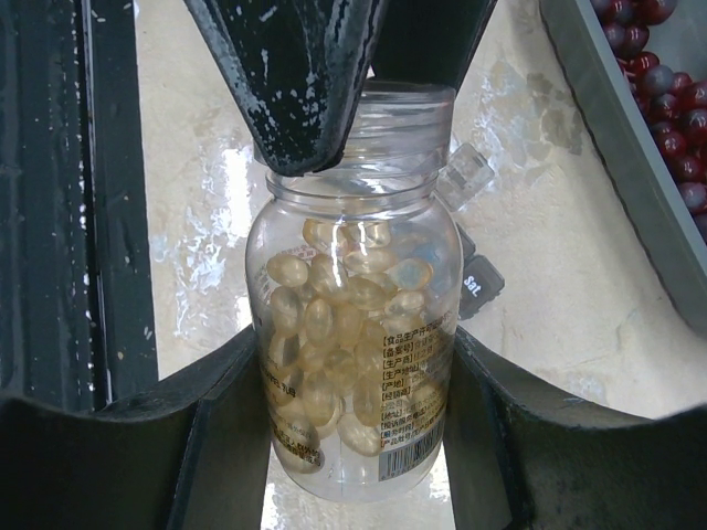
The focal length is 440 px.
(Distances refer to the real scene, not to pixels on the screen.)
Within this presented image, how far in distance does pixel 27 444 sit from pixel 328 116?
0.052m

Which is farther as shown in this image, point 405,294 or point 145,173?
point 145,173

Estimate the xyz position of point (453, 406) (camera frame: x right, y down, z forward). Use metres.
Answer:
(0.024, 0.035, 0.113)

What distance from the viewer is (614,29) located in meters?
0.273

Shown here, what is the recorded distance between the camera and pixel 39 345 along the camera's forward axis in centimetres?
28.2

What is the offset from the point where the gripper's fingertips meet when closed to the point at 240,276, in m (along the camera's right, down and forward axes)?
(-0.082, -0.015, 0.146)

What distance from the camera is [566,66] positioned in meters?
0.308

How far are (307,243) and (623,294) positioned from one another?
0.942 ft

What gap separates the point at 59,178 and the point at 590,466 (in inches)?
13.97

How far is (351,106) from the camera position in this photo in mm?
63

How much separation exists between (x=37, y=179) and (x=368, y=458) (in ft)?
1.044

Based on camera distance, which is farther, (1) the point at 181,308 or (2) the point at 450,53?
(1) the point at 181,308

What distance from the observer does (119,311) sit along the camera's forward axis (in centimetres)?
29.4

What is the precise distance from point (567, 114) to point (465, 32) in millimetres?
276

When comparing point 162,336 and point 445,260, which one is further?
point 162,336

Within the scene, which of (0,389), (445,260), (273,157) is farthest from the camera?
(0,389)

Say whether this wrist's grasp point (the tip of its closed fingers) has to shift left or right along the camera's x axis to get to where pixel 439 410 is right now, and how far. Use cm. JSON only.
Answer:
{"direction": "right", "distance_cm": 2.1}

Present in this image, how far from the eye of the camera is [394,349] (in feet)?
0.296

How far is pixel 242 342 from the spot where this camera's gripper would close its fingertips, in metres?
0.046

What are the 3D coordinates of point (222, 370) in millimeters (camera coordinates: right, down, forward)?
(-31, 22, 96)

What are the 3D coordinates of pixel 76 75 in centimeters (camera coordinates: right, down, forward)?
(-20.7, -14.2, 31.1)

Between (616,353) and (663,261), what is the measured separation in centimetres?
6.8

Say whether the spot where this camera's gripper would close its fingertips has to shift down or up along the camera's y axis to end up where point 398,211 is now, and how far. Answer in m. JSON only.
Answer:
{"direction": "up", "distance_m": 0.029}

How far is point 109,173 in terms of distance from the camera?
0.305 metres

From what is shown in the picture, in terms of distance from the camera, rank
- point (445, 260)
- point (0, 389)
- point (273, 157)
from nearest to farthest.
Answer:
point (273, 157) < point (445, 260) < point (0, 389)

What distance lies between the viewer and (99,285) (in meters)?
0.295

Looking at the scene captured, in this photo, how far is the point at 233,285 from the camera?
0.967 feet
